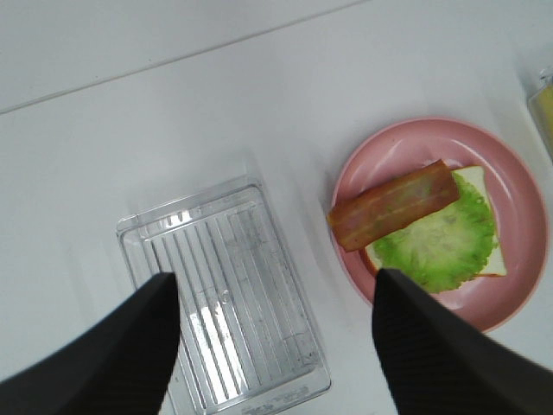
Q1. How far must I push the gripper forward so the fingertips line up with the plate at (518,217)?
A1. 28.3 cm

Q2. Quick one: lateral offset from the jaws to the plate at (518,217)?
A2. right by 24.5 cm

